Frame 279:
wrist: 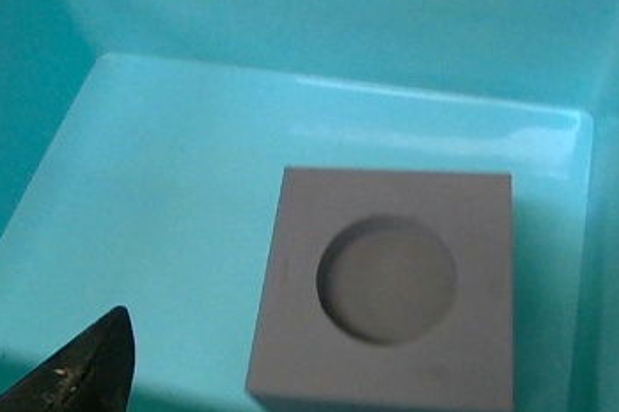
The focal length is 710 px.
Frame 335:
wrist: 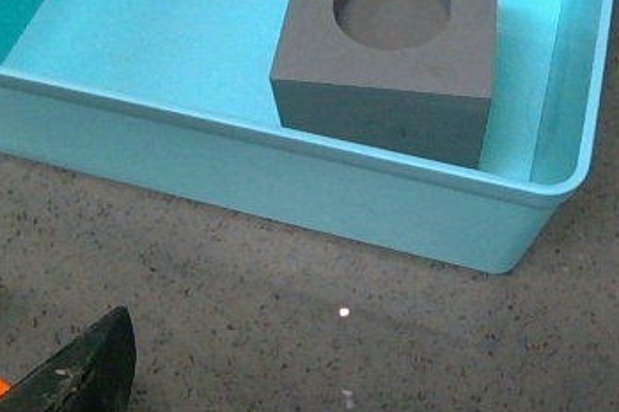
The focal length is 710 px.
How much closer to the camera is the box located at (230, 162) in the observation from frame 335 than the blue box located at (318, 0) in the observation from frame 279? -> 0.069 m
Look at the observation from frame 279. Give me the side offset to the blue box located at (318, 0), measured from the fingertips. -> left by 0.026 m
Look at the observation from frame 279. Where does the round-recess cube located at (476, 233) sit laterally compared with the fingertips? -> right by 0.037 m
